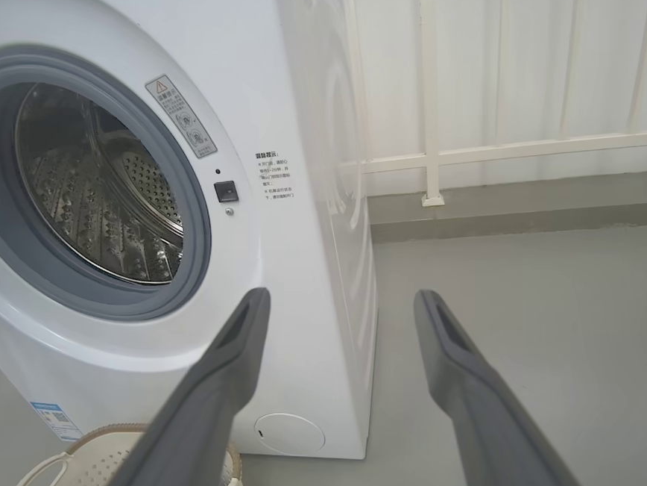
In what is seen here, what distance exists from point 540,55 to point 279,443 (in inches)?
48.49

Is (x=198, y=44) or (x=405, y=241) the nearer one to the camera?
(x=198, y=44)

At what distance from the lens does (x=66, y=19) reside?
34.3cm

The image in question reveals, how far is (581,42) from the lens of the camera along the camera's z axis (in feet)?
3.406

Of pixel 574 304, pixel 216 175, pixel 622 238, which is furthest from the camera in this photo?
pixel 622 238

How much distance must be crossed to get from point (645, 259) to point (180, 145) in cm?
111.6

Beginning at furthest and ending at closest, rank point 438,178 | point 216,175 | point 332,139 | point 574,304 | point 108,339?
1. point 438,178
2. point 574,304
3. point 108,339
4. point 332,139
5. point 216,175

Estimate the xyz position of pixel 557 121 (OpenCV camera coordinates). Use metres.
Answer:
(0.731, -0.381, 1.146)

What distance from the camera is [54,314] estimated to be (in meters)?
0.533

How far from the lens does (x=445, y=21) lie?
1.102m

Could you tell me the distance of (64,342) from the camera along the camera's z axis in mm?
545

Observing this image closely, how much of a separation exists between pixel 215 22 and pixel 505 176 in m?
1.273

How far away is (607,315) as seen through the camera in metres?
0.763

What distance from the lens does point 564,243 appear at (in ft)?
3.443

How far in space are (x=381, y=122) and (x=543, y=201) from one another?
0.580 meters

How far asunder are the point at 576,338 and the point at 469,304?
0.232 meters

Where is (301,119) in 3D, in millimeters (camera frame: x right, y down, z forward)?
(-20, -110, 336)

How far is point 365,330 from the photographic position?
2.108 feet

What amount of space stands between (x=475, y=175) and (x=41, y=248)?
1.294m

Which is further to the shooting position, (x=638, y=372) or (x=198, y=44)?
(x=638, y=372)

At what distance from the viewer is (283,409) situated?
514 mm

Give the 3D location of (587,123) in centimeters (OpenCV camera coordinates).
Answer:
(81.5, -37.0, 112.5)

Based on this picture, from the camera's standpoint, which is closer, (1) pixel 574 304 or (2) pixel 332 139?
(2) pixel 332 139
